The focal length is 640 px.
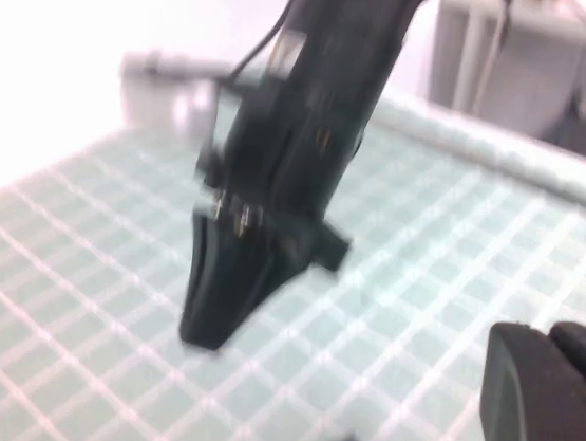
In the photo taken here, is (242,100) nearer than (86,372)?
Yes

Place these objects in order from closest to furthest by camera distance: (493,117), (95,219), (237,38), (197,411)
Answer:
(197,411) < (95,219) < (237,38) < (493,117)

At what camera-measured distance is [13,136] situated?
654mm

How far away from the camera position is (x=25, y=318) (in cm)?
51.7

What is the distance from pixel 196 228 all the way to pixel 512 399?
228mm

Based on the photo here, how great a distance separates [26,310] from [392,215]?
33.4cm

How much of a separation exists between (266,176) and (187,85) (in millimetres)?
52

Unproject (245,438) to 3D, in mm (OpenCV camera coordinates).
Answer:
(-32, 149, 433)

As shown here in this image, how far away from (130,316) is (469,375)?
10.58 inches

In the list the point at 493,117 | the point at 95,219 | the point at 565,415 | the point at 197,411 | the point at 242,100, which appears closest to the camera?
the point at 565,415

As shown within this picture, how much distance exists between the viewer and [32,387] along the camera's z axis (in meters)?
0.468

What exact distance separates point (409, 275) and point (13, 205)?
38.4 centimetres

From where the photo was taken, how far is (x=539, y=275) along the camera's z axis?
550 millimetres

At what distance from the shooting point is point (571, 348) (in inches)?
3.91

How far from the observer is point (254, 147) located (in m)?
0.281

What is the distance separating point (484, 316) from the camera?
1.687 feet

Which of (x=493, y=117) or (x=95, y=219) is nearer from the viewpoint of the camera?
(x=95, y=219)

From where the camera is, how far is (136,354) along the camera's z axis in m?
0.488

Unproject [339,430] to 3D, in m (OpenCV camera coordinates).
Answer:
(0.032, 0.145, 0.437)

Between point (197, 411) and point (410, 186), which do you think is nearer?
point (197, 411)

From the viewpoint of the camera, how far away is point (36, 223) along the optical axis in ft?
1.986

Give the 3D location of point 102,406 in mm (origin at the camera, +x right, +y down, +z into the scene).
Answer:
(-135, 133, 454)
